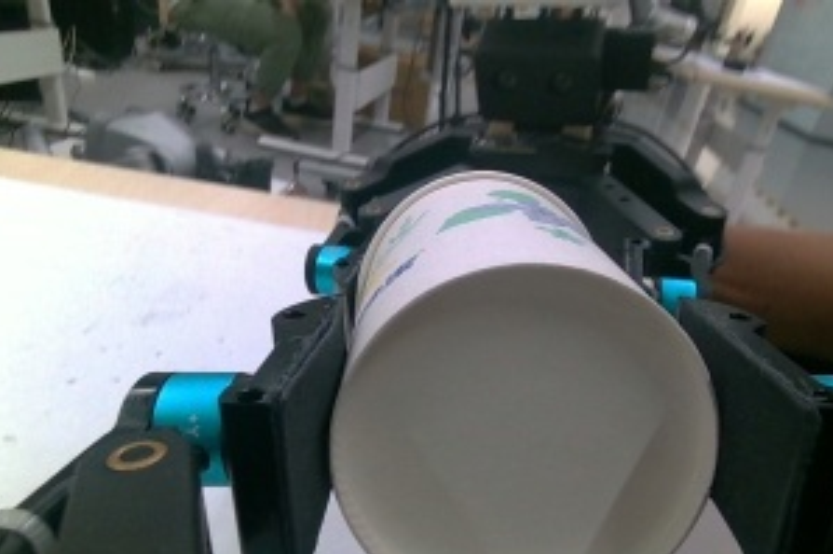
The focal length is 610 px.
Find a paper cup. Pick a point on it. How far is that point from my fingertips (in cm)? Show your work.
Where the fingertips would meet: at (507, 375), depth: about 11.4 cm
Paper cup: at (524, 415), depth: about 8.2 cm
Ahead = object depth - fingertip depth = 8.2 - 11.4 = -3.2 cm
Right of the fingertips: about 0.0 cm
Down from the fingertips: about 0.3 cm
Straight-line distance = sqrt(ahead^2 + right^2 + down^2) = sqrt((-3.2)^2 + 0.0^2 + 0.3^2) = 3.2 cm
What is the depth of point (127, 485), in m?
0.06
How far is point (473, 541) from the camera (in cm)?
8.7
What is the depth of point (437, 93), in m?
1.72
